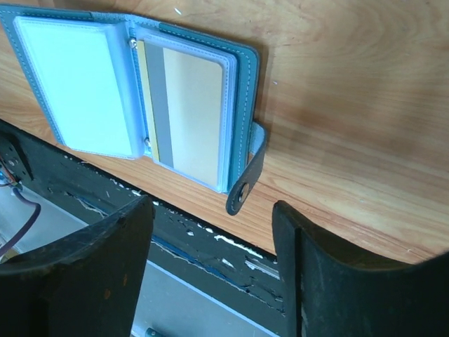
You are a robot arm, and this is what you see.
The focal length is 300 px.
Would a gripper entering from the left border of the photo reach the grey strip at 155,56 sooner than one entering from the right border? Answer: Yes
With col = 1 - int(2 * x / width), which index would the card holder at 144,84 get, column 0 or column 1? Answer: Column 1
